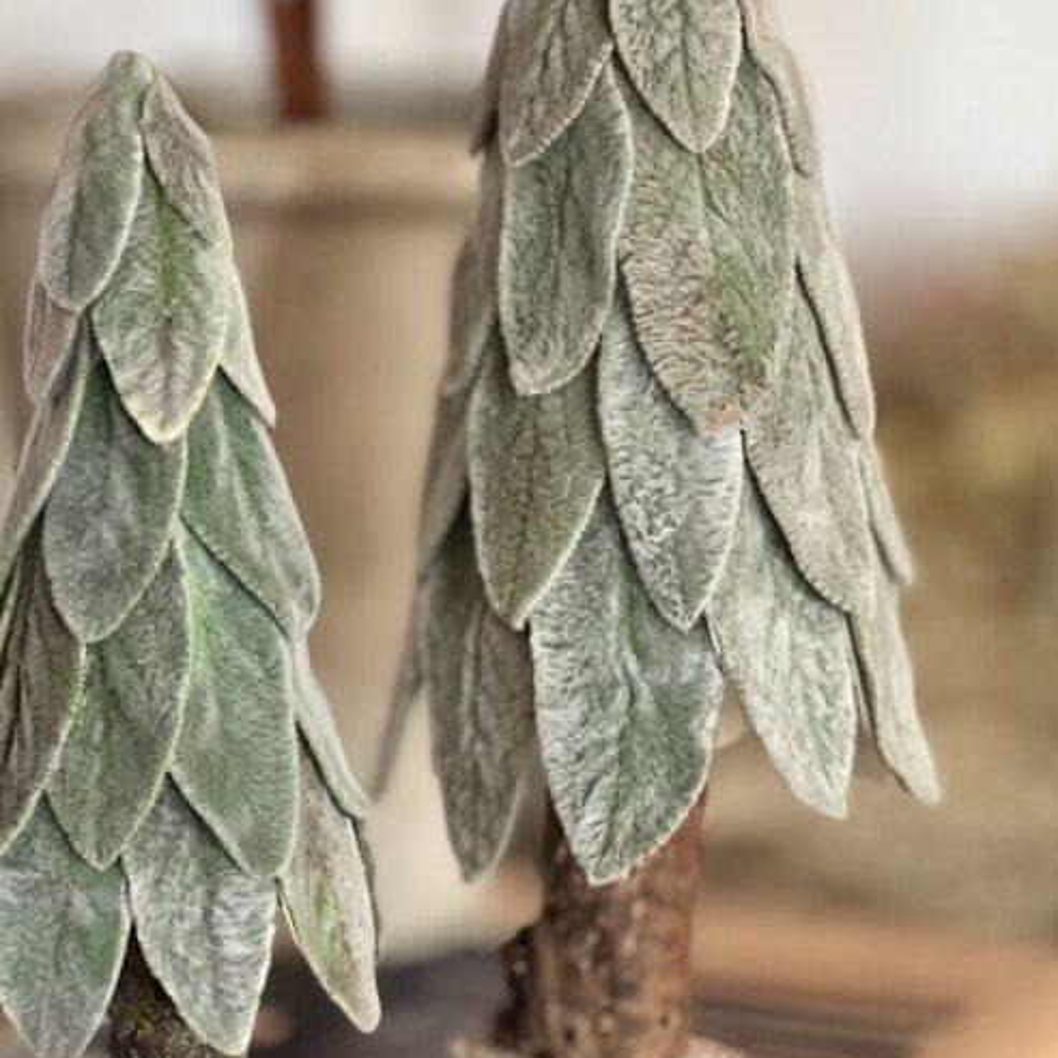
closest to cam between the green felt leaf at (616, 706) and the planter rim? Reply in plain English.
The nearer one is the green felt leaf.
Which is further into the scene, the stone planter pot or pixel (472, 626)? Reply in plain English.
the stone planter pot
At what distance from the camera does pixel (121, 723) appear? Reply in plain English.
I'd estimate 0.730 m.
What's the range from the camera to the leaf-covered tree cone at (639, 416)? Reply in plain English.
0.757 m.
